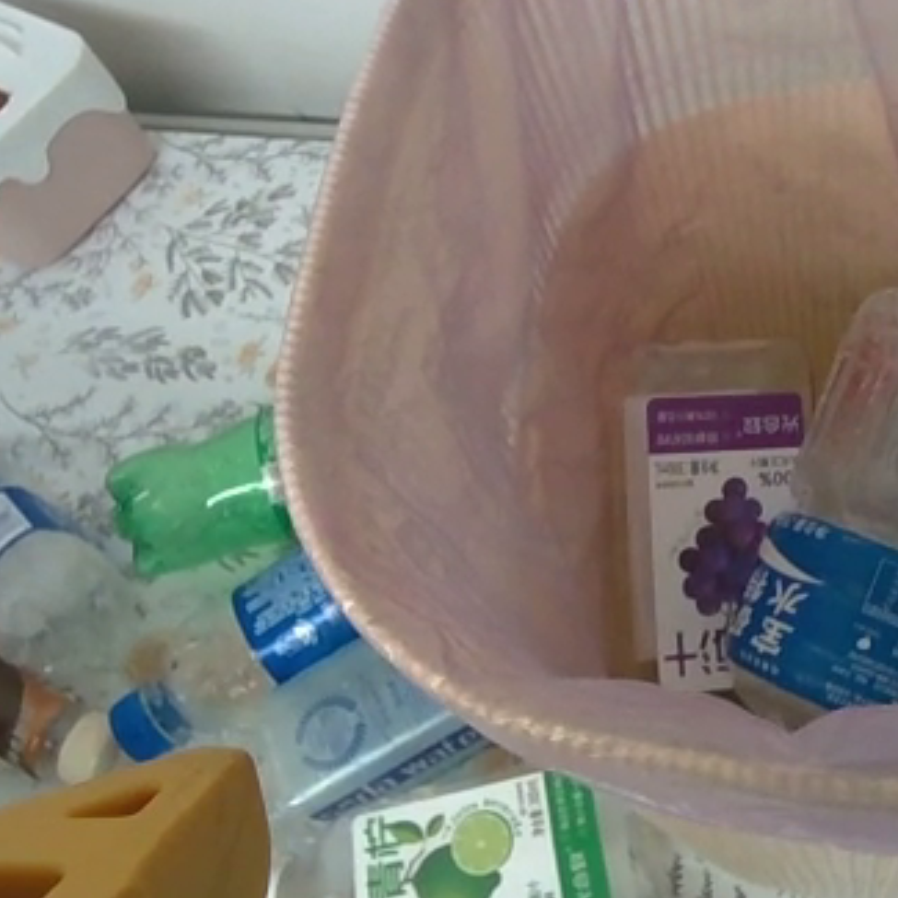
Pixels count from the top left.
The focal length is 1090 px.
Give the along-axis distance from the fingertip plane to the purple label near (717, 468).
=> 24.0cm from the fingertips.
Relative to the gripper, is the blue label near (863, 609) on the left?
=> no
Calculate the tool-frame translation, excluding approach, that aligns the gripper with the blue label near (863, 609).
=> Move the gripper 6.9cm right and 10.5cm down.
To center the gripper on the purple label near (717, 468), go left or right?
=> right
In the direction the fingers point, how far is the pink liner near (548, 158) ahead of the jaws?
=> 23.1cm from the fingertips.
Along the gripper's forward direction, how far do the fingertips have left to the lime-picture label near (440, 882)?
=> About 20.5cm.
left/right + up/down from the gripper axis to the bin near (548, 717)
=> Go 0.8cm left and 3.3cm down.
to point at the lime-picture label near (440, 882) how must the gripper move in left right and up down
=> The offset is 5.9cm left and 25.6cm down.
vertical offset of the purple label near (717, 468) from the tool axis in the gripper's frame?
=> Move the gripper 10.4cm down.
